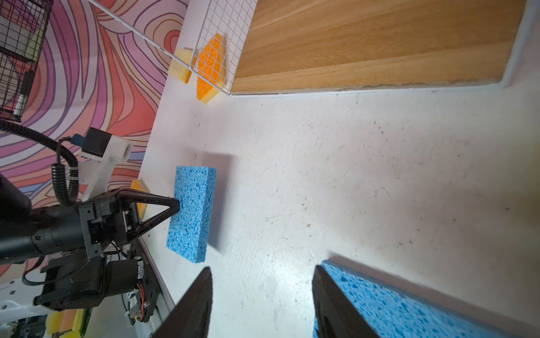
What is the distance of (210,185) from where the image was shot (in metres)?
0.262

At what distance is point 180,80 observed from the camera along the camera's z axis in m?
0.518

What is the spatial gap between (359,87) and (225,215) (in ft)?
0.737

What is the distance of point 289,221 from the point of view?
0.208 m

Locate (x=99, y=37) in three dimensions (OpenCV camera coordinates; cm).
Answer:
(-44.5, -34.5, 53.0)

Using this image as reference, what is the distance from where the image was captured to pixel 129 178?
64.8cm

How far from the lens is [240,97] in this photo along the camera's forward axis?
0.316m

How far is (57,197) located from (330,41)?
33.7 cm

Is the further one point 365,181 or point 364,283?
point 365,181

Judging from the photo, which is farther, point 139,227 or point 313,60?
point 139,227

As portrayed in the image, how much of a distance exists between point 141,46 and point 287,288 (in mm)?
740

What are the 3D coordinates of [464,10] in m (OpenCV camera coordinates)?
(0.141, -0.101, 0.130)

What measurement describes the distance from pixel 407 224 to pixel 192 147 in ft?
1.196

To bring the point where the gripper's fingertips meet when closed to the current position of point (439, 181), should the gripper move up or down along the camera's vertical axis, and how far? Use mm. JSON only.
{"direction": "up", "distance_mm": 42}

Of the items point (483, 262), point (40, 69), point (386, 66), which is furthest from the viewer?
point (40, 69)

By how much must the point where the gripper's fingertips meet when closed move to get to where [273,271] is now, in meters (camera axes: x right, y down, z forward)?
(0.017, 0.056, 0.114)

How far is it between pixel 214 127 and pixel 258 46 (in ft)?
0.477

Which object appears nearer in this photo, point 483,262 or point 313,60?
point 483,262

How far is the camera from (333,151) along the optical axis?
0.190 meters

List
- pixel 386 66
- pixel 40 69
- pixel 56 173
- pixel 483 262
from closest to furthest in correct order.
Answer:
pixel 483 262 → pixel 386 66 → pixel 56 173 → pixel 40 69

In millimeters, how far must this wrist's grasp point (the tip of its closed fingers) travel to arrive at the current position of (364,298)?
99

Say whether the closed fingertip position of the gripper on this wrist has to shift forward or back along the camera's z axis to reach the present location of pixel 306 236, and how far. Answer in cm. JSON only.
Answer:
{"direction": "forward", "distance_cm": 9.7}

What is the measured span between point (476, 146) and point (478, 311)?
9.4 centimetres

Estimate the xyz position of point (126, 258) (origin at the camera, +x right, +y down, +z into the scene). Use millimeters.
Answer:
(-331, 210, 475)

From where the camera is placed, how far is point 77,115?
53.4 centimetres

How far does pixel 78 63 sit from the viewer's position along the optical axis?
51.4cm

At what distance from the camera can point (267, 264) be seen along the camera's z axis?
8.51 inches
